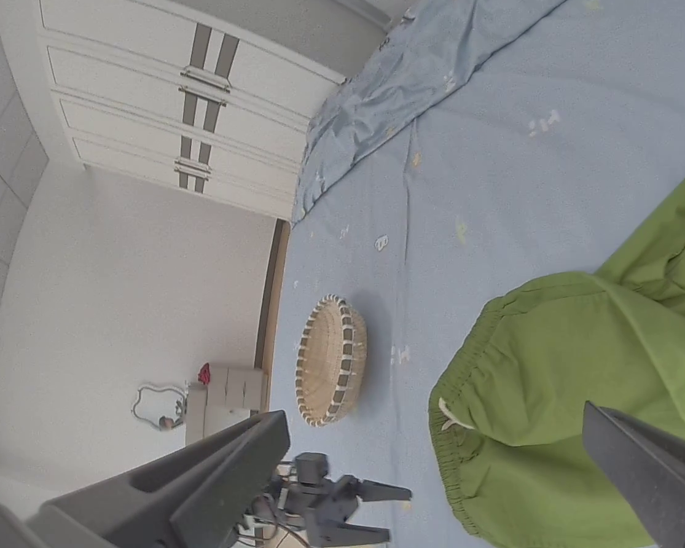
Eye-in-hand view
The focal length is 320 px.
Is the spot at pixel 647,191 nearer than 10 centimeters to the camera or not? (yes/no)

no

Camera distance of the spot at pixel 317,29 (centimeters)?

120.4 centimeters

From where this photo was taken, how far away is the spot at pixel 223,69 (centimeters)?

124.3 centimeters

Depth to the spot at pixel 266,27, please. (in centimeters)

109.1 centimeters

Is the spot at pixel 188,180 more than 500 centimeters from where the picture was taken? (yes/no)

no

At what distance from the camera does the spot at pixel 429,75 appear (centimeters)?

58.1 centimeters

